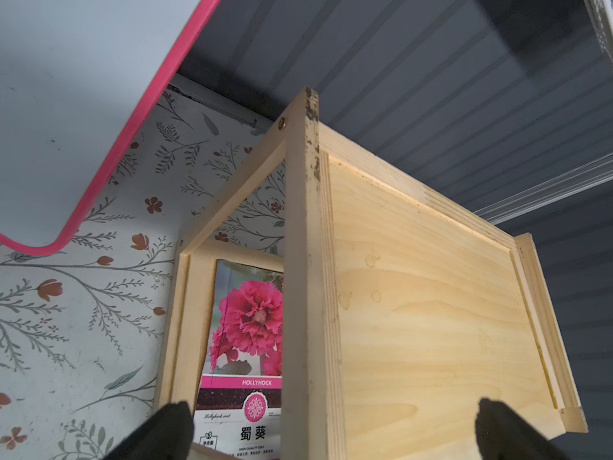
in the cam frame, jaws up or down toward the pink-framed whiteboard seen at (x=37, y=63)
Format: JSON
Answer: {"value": "up"}
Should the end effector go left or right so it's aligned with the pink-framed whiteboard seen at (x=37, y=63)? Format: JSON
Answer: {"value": "left"}
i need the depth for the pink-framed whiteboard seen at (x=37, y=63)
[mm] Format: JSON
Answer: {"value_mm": 155}
